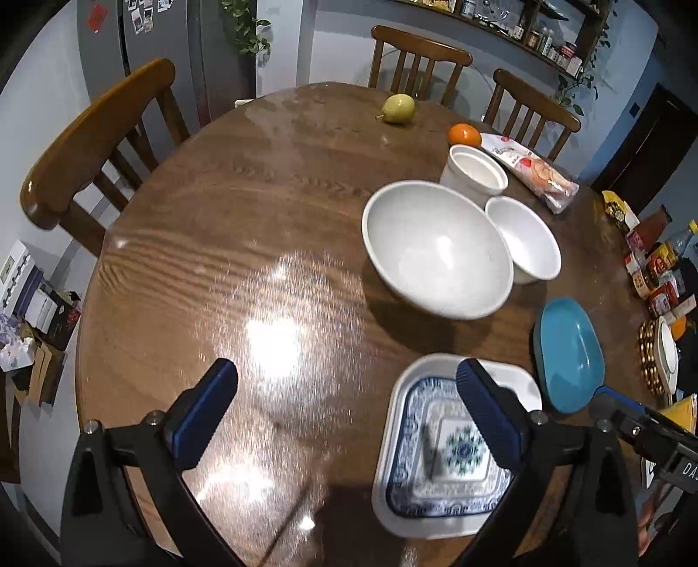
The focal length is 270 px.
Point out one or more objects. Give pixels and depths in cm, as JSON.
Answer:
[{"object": "varnished table", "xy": [271, 345], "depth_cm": 20.5}]

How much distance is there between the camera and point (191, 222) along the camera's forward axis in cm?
25.4

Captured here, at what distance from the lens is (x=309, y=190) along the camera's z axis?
0.983ft

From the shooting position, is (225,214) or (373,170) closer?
(225,214)

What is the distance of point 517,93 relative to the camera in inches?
27.82

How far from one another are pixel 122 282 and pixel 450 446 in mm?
345

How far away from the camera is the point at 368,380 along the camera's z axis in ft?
0.667

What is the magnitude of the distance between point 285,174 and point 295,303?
179 mm

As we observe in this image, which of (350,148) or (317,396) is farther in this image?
(350,148)

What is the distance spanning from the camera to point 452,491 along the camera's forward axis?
15.4 centimetres

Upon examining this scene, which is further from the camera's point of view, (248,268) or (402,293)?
(248,268)

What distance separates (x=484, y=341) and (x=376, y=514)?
184mm

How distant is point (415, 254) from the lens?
267 millimetres

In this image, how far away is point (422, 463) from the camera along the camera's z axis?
16.5 centimetres

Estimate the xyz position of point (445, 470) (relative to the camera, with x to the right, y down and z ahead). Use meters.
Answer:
(0.075, 0.146, 0.163)

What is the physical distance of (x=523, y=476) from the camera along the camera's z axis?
0.143 ft

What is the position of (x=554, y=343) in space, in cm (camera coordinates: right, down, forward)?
(23.7, 6.8, 23.9)

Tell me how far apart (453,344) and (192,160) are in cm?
40.8
